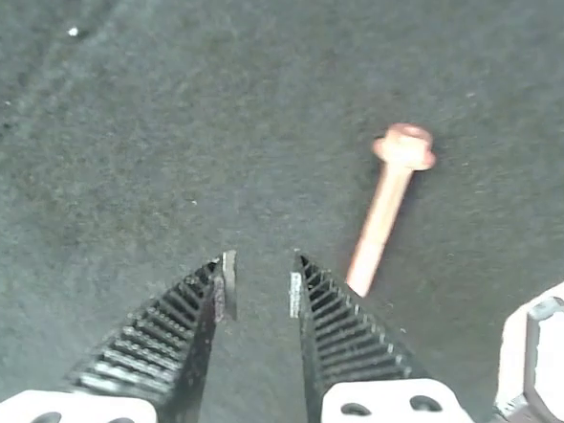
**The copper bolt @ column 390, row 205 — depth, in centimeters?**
16.4 centimeters

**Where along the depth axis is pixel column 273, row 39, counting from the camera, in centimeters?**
14.3 centimeters

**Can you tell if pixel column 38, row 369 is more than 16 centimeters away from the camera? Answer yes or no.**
Yes

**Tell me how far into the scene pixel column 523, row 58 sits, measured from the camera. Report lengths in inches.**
5.7 inches

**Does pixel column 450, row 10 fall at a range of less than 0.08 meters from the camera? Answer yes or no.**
No

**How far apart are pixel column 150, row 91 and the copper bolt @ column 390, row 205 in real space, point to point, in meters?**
0.097 meters

